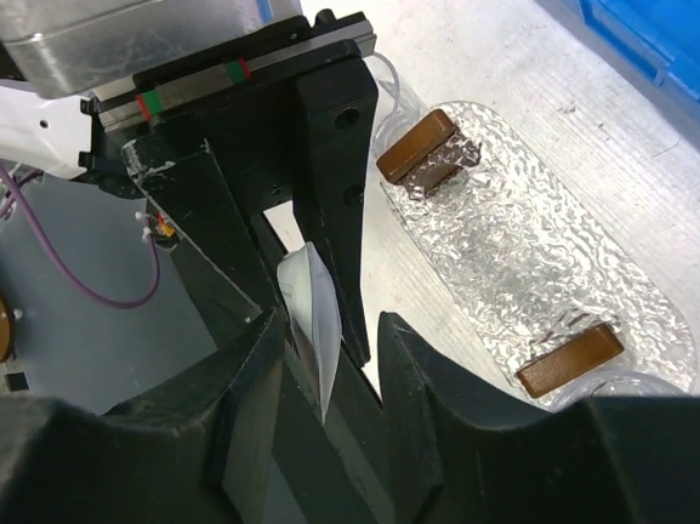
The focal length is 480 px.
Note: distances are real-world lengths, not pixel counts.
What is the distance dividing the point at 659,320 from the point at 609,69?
181mm

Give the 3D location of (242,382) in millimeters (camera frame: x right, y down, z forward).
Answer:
(-20, 22, 87)

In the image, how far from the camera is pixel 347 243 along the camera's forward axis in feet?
0.552

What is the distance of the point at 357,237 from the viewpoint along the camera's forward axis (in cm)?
16.9

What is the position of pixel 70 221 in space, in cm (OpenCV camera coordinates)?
(-40.6, -5.9, 68.0)

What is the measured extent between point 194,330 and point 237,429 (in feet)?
1.627

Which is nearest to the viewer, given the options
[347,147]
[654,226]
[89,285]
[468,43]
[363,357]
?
[347,147]

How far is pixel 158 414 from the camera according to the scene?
0.067m

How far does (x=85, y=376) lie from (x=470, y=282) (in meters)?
0.548

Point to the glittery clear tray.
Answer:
(523, 239)

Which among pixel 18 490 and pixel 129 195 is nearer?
pixel 18 490

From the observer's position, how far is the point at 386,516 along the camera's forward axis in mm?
417

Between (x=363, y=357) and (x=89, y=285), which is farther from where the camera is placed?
(x=89, y=285)

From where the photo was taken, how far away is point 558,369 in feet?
0.911

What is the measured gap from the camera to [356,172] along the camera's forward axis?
153mm

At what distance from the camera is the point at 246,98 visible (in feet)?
0.413

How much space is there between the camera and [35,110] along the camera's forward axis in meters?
0.377

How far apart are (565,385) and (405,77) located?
289mm
